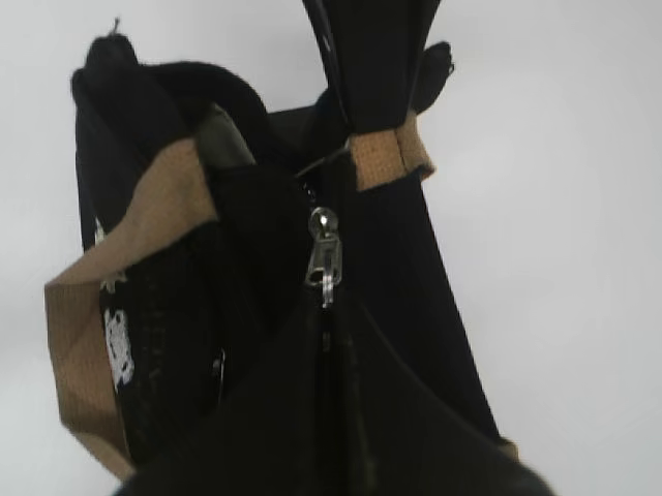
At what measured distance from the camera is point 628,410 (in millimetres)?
432

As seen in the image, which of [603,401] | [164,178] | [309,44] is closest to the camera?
[164,178]

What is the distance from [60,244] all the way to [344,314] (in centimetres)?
26.1

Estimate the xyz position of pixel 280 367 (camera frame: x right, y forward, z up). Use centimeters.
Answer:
(-0.9, 8.6, -2.3)

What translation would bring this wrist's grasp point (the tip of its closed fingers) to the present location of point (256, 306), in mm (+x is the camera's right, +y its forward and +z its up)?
(-24, 47, 0)

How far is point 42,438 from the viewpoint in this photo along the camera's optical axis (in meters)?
0.29

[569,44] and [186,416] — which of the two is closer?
[186,416]

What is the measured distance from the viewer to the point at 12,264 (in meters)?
0.30

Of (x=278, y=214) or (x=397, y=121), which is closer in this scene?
(x=278, y=214)

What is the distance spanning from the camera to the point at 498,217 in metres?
0.42

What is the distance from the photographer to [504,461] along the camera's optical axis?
6.1 cm

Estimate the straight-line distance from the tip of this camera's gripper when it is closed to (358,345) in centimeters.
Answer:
2.9

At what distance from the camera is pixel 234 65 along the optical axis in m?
0.36

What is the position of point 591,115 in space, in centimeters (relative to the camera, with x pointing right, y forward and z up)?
(23.7, 47.1, 10.5)

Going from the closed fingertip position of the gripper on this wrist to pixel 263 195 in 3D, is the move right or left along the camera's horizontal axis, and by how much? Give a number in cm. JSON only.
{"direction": "left", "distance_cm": 2.2}

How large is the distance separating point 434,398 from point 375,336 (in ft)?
0.07

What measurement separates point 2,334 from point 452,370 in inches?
10.02

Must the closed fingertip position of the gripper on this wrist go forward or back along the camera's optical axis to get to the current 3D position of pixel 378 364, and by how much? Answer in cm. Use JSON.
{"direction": "back", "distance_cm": 3.4}

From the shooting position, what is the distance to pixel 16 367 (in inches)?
11.35

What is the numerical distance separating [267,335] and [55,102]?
0.24 meters

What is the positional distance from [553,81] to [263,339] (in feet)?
1.33

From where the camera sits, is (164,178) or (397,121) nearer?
(164,178)

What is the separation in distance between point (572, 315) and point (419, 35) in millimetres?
333

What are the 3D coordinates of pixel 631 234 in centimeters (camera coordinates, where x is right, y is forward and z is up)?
(27.0, 46.4, -0.4)

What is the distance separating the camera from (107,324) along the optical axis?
25.2 centimetres

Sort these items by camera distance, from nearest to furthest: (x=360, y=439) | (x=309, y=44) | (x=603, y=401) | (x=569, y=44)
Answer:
1. (x=360, y=439)
2. (x=309, y=44)
3. (x=603, y=401)
4. (x=569, y=44)

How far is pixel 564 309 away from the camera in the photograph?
1.398ft
